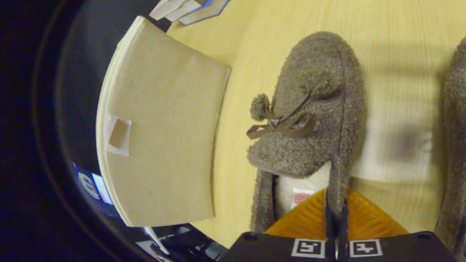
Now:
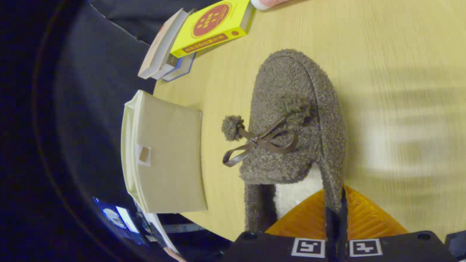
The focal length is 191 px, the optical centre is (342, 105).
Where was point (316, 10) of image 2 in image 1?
out of view
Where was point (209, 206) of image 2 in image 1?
[217, 213]
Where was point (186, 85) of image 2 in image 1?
[211, 30]
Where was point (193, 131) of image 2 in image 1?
[210, 99]
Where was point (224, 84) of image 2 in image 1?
[282, 34]
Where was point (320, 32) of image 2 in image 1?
[447, 4]
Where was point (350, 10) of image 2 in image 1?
out of view
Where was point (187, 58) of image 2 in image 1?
out of view
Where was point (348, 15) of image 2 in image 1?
out of view
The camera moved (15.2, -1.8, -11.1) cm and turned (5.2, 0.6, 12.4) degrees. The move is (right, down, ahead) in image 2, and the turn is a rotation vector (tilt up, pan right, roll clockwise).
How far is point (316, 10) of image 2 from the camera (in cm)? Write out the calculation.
Same point in image 1: out of view, so can't triangulate
Estimated depth ≈ 35.0 cm
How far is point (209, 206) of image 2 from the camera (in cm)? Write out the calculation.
Same point in image 1: (217, 213)
Lens distortion: too large to triangulate
Estimated depth ≈ 27.4 cm
